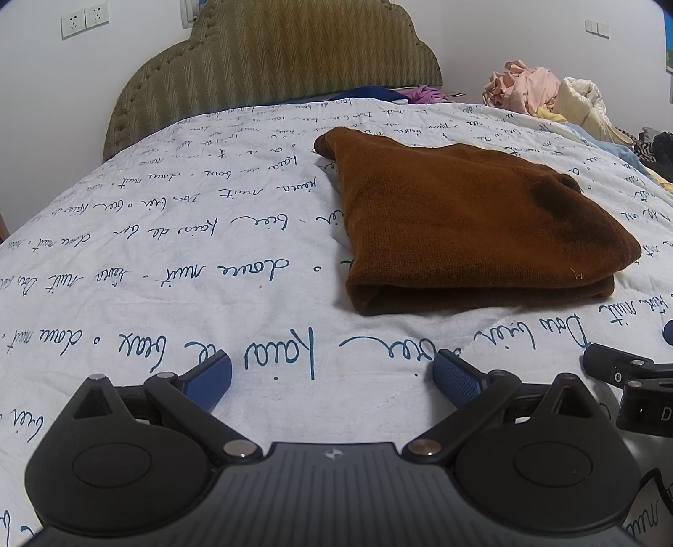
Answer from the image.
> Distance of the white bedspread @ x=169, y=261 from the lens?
I'd say 214mm.
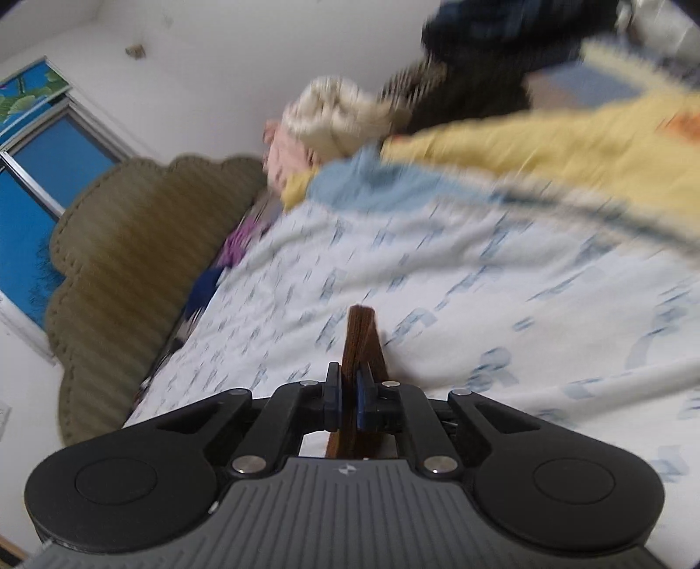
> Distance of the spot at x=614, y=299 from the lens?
I'd say 113mm.
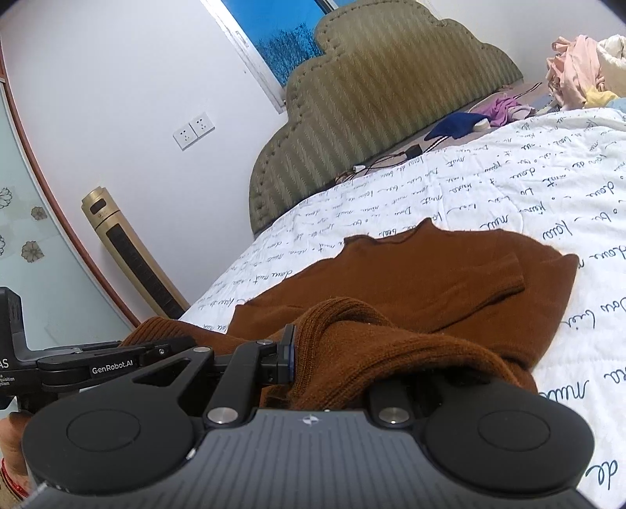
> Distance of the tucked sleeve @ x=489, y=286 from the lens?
I'd say 238mm.
